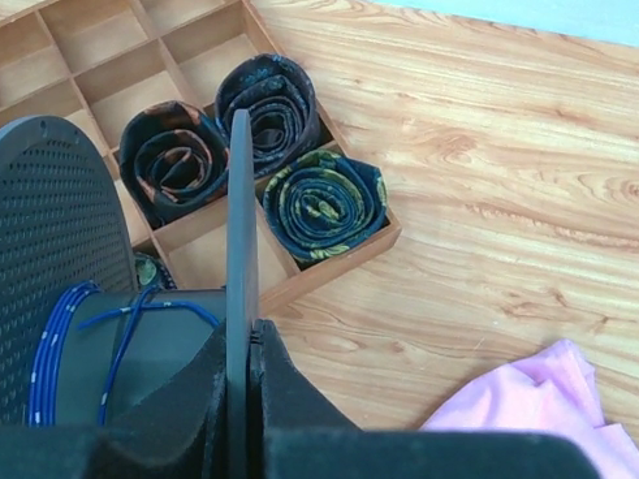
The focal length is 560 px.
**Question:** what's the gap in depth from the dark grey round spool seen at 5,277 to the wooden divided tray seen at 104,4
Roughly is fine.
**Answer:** roughly 40cm

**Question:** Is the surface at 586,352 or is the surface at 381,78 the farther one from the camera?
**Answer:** the surface at 381,78

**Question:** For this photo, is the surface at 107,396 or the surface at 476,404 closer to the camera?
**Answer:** the surface at 107,396

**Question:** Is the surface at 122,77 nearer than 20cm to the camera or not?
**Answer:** no

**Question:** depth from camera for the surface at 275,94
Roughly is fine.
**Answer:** roughly 48cm

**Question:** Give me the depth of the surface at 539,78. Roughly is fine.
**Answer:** roughly 55cm

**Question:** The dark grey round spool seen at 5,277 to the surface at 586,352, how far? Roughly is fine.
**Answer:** roughly 45cm

